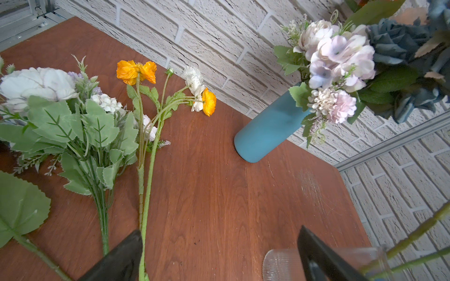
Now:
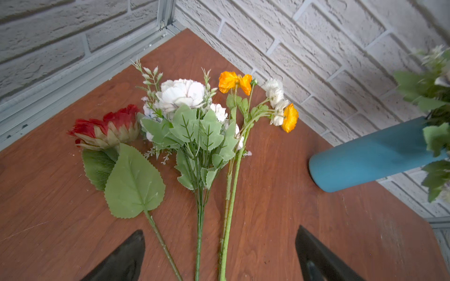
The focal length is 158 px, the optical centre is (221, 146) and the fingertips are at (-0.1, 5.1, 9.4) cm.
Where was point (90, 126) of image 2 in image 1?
out of view
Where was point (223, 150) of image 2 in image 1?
[124, 144]
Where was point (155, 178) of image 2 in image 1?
[29, 194]
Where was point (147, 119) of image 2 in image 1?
[2, 124]
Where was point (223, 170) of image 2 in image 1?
[134, 165]
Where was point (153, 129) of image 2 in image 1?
[12, 135]
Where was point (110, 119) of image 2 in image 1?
out of view
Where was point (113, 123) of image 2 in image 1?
out of view
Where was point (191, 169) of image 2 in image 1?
[85, 172]
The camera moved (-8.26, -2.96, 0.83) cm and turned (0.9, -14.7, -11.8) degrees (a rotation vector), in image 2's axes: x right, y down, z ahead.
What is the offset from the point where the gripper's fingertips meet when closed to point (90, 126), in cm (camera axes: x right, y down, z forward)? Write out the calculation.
In image 1: out of view, so can't triangulate
Estimated depth ≈ 18.4 cm
Right of the camera = (x - centre x) * depth / focal length = (90 - 221) * 18.4 / 158 = -15.3 cm
Down from the camera = (y - centre y) * depth / focal length = (126 - 146) * 18.4 / 158 = -2.3 cm
From the fingertips = (right, down, depth) - fingertips = (-15.3, -2.3, 18.4) - (-0.1, 5.1, 9.4) = (-15.2, -7.4, 9.0) cm
Between the fingers? no
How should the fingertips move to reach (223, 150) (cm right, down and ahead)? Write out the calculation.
In image 1: (124, 144)
Lens distortion: small
With the camera's turn undone = (124, 144) rotated by (-0.9, 14.7, 11.8) degrees = (175, 133)
Parallax in x = 175 - 223 = -48 px
Pixels from centre = 175 - 221 = -46 px
Depth = (focal length * move right - pixels from centre * move ahead) / parallax = (158 * (-8.26) - (-46) * 0.83) / (-48) = (-1305.08 - (-38.18)) / (-48) = -1266.9 / (-48) = 26.4 cm
Right of the camera = (x - centre x) * depth / focal length = (223 - 221) * 26.4 / 158 = 0.3 cm
Down from the camera = (y - centre y) * depth / focal length = (150 - 146) * 26.4 / 158 = 0.7 cm
From the fingertips = (right, down, depth) - fingertips = (0.3, 0.7, 26.4) - (-0.1, 5.1, 9.4) = (0.4, -4.4, 17.0) cm
Between the fingers? no
